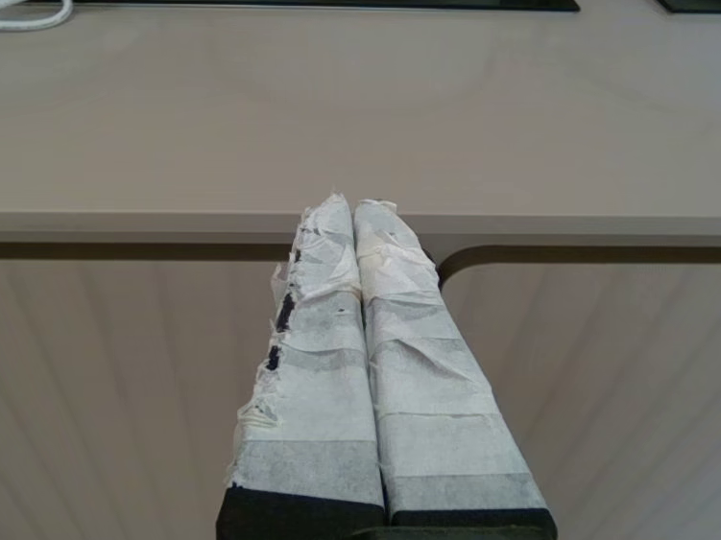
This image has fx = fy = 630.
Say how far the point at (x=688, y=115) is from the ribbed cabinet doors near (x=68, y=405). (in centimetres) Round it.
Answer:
Approx. 51 cm
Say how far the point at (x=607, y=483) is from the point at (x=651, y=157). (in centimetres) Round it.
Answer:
Approx. 35 cm
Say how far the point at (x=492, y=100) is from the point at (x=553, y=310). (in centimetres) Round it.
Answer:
Approx. 16 cm
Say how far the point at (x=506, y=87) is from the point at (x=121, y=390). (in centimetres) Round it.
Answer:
Approx. 37 cm
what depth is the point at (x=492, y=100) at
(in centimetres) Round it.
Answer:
Approx. 46 cm
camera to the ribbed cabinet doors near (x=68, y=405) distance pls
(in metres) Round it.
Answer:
Approx. 0.48 m
